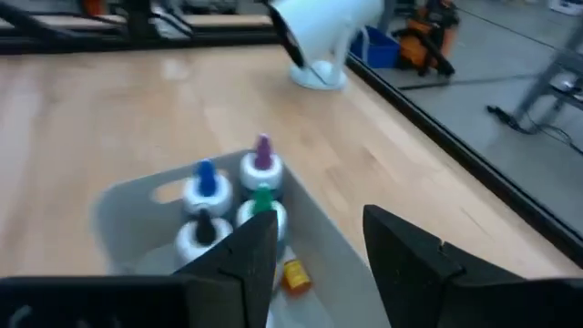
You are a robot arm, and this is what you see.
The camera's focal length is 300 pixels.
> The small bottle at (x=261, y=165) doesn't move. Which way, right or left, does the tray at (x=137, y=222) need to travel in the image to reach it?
right
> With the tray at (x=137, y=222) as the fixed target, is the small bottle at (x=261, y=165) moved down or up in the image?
down
